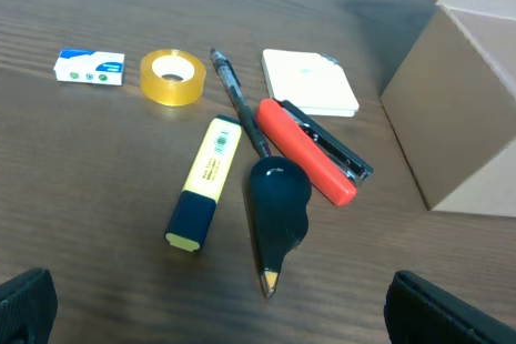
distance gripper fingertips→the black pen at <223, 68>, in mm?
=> 267
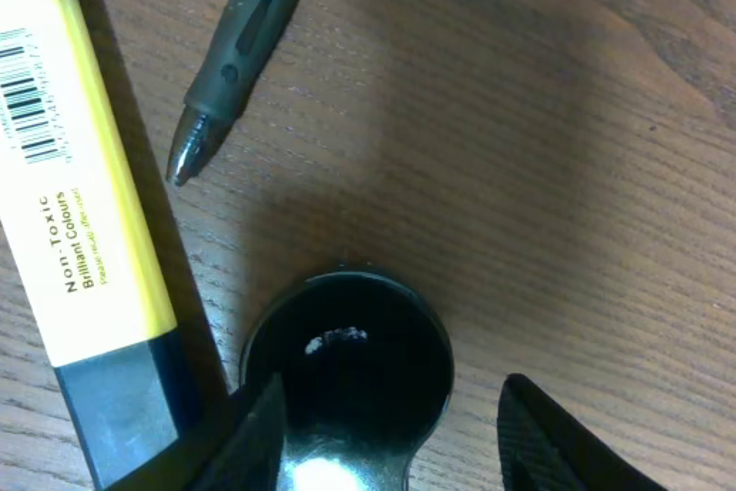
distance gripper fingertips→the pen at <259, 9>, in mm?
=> 87
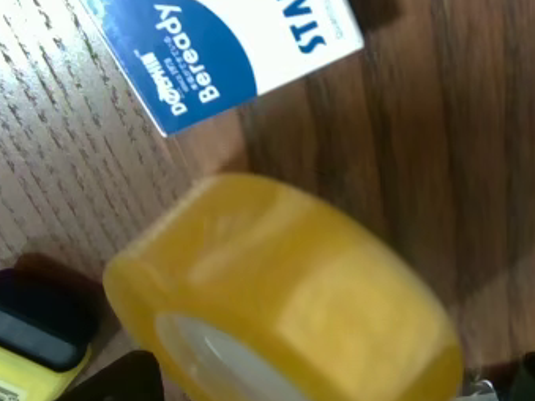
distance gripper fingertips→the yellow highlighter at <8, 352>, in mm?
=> 61
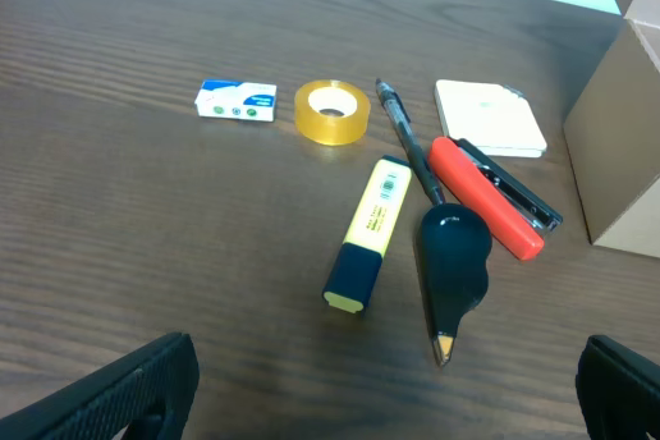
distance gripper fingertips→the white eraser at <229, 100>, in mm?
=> 250
